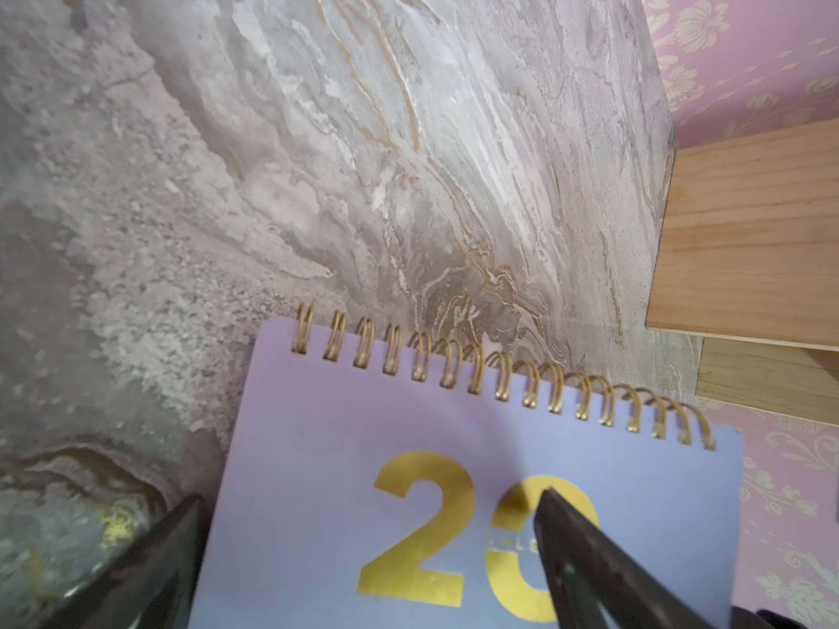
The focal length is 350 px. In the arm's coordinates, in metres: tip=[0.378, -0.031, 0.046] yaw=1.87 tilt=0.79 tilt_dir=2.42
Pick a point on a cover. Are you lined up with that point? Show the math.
Cover: pixel (419, 436)
Spot straight below the gripper: (374, 508)
Error right in the image ≈ 0.014 m
Error up in the image ≈ 0.016 m
Image right, in the arm's axes = (cos(yaw), sin(yaw)) = (cos(1.87), sin(1.87)) = (-0.295, 0.956)
Image up, in the arm's axes = (-sin(yaw), cos(yaw)) = (-0.956, -0.295)
Move = error right * image right + error up * image up = 0.014 * (-0.295, 0.956) + 0.016 * (-0.956, -0.295) = (-0.019, 0.009) m
Target = tip + move = (0.378, -0.031) + (-0.019, 0.009) = (0.359, -0.022) m
Distance to move = sqrt((-0.019)^2 + 0.009^2) = 0.021 m
Lined up (within 0.02 m)? 0.021 >= 0.02, so no
